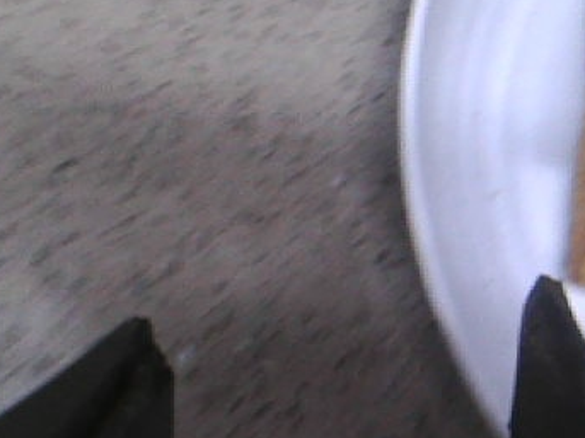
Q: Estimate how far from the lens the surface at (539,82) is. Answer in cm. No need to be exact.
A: 21
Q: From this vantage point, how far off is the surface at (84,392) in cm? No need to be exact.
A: 9
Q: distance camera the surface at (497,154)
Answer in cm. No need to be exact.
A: 20
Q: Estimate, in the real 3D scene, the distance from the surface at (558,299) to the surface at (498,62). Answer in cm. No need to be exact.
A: 10
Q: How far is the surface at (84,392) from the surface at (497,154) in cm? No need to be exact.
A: 13
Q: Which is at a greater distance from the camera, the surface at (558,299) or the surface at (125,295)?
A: surface at (125,295)
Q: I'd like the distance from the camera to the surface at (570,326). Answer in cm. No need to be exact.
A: 11
